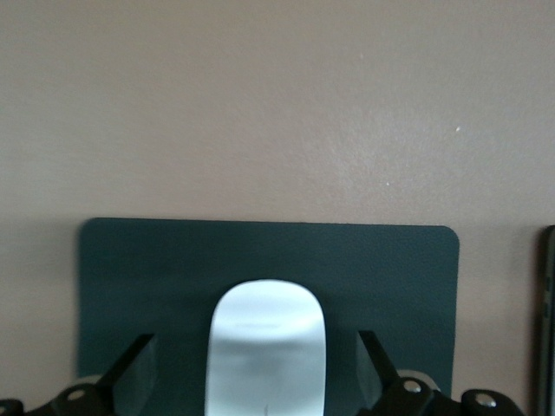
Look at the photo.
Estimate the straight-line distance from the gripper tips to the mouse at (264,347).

0.8 cm

